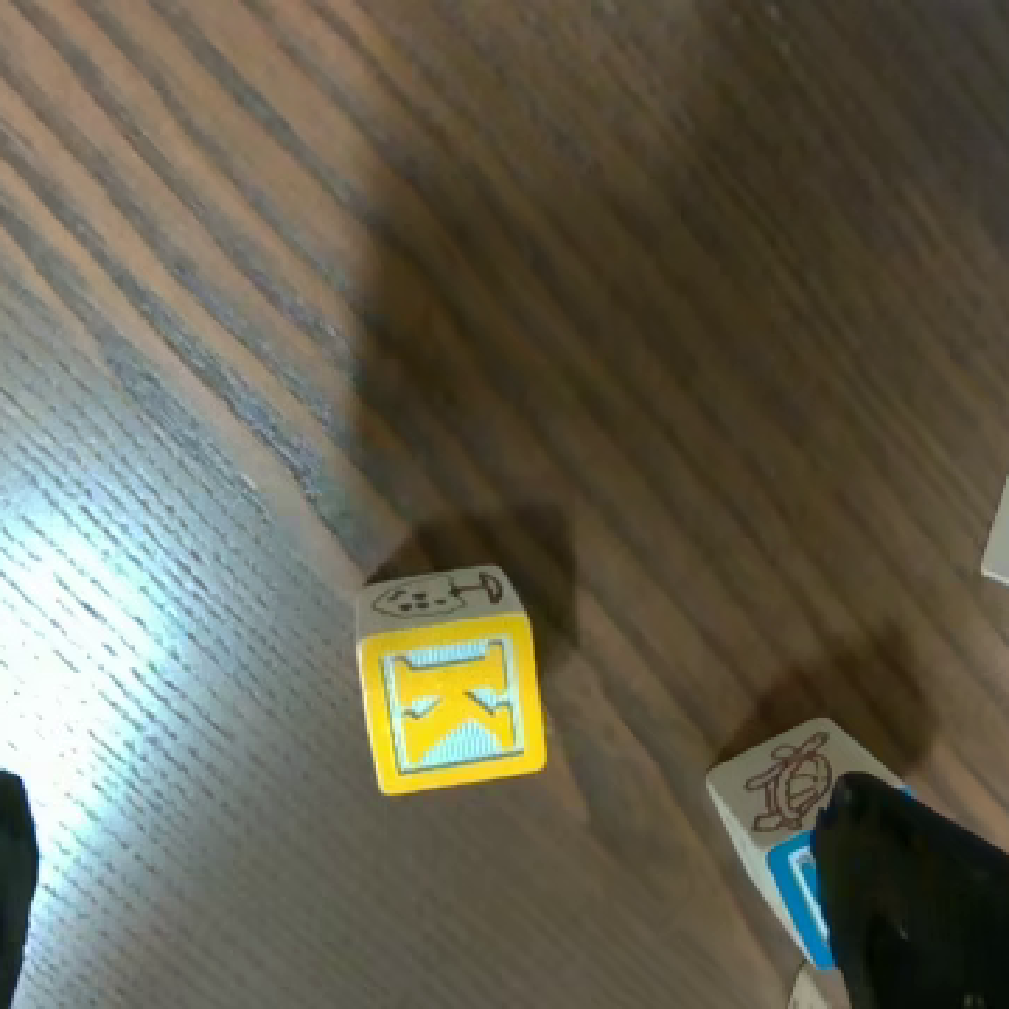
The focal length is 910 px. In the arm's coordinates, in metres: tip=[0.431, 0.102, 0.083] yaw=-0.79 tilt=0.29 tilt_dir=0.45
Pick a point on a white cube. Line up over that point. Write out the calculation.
White cube: pixel (769, 786)
Going straight down, the gripper lands at: (379, 642)
Error right in the image: about 0.079 m
Error up in the image: about -0.038 m
Image right, in the arm's axes = (cos(yaw), sin(yaw)) = (cos(-0.79), sin(-0.79)) = (0.704, -0.710)
Image up, in the arm's axes = (-sin(yaw), cos(yaw)) = (0.710, 0.704)
Move = error right * image right + error up * image up = 0.079 * (0.704, -0.710) + (-0.038) * (0.710, 0.704) = (0.029, -0.083) m
Goal = tip + move = (0.431, 0.102) + (0.029, -0.083) = (0.460, 0.019) m
Distance to move = sqrt(0.029^2 + (-0.083)^2) = 0.088 m
Lined up before moving (within 0.02 m)? 0.088 >= 0.02, so no
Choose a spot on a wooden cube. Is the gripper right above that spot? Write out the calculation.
Wooden cube: pixel (447, 654)
Going straight down, the gripper lands at: (379, 642)
Error right in the image: about 0.011 m
Error up in the image: about -0.002 m
Image right, in the arm's axes = (cos(yaw), sin(yaw)) = (cos(-0.79), sin(-0.79)) = (0.704, -0.710)
Image up, in the arm's axes = (-sin(yaw), cos(yaw)) = (0.710, 0.704)
Move = error right * image right + error up * image up = 0.011 * (0.704, -0.710) + (-0.002) * (0.710, 0.704) = (0.006, -0.009) m
Goal = tip + move = (0.431, 0.102) + (0.006, -0.009) = (0.437, 0.093) m
Distance to move = sqrt(0.006^2 + (-0.009)^2) = 0.011 m
Lined up (within 0.02 m)? 0.011 < 0.02, so yes
